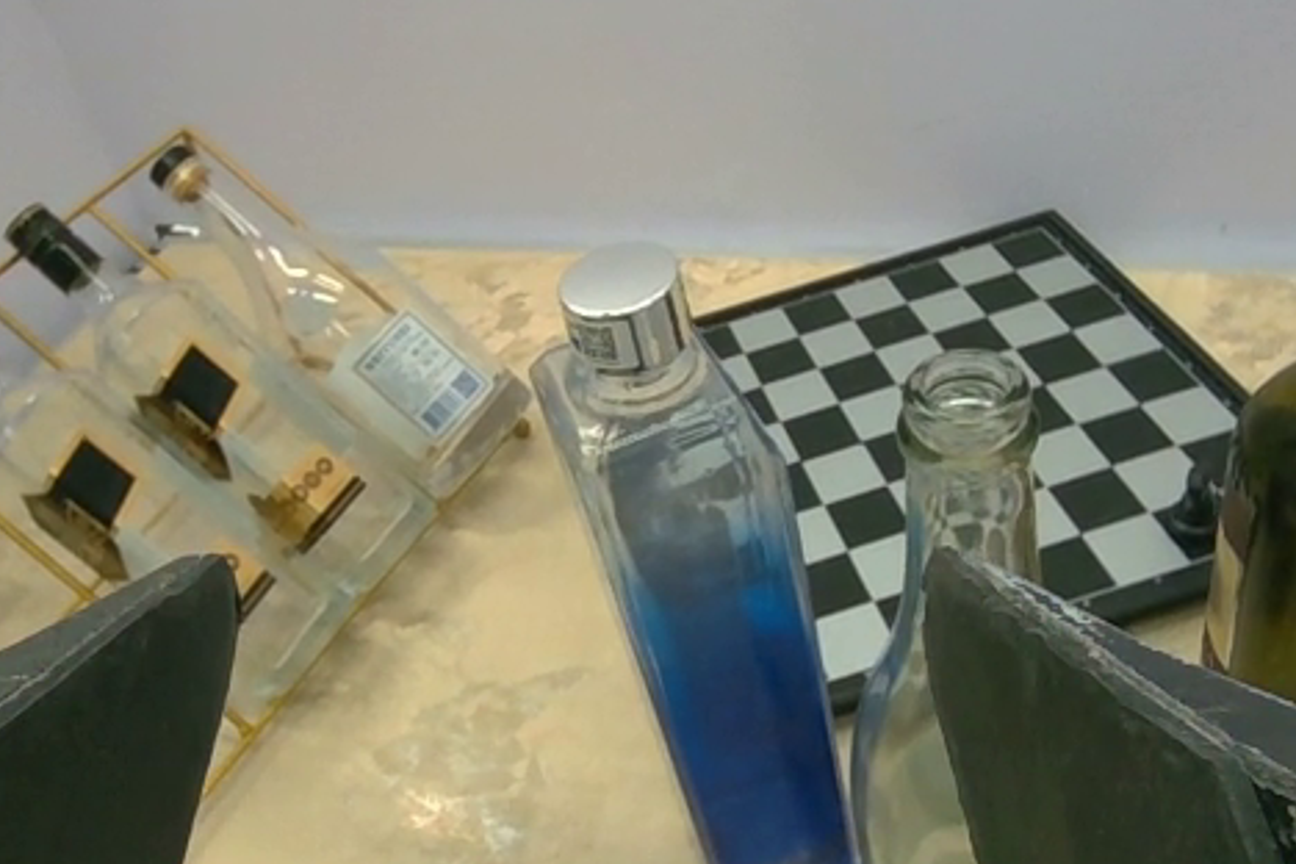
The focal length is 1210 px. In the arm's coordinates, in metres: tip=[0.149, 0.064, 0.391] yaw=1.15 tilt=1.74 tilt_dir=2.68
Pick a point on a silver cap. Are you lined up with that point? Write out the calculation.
Silver cap: at (627, 311)
Where the gripper would land, going straight down: below the picture
Offset right in the picture ≈ 0.000 m
Offset up in the picture ≈ 0.168 m
Picture right, in the arm's axes = (cos(yaw), sin(yaw)) = (cos(1.15), sin(1.15)) = (0.408, 0.913)
Picture up, in the arm's axes = (-sin(yaw), cos(yaw)) = (-0.913, 0.408)
Move = offset right × picture right + offset up × picture up = 0.000 × (0.408, 0.913) + 0.168 × (-0.913, 0.408) = (-0.153, 0.069) m
Target = tip + move = (0.149, 0.064) + (-0.153, 0.069) = (-0.004, 0.133) m
Distance to move = √((-0.153)² + 0.069²) = 0.168 m
Lined up (within 0.02 m)? 0.168 ≥ 0.02, so no
